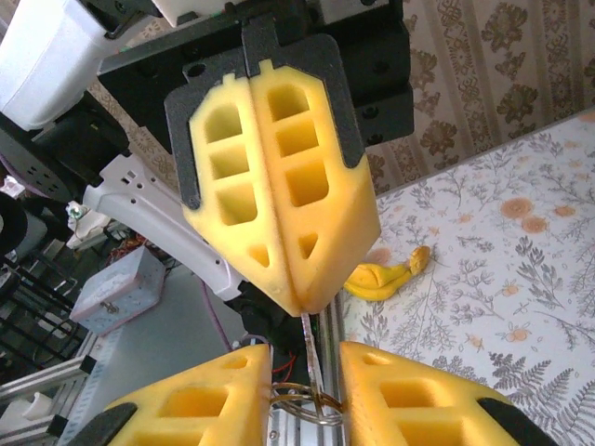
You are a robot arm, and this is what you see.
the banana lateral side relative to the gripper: right
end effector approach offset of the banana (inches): 12.9
